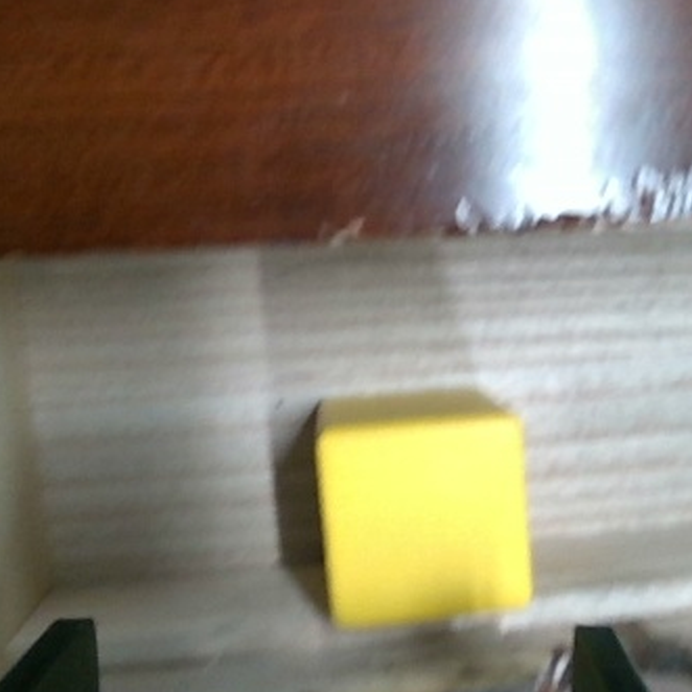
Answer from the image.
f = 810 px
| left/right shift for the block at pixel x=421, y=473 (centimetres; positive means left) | -1.7 |
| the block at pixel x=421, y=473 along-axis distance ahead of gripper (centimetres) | 4.1 |
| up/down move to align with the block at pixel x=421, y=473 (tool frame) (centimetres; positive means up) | 2.4 |
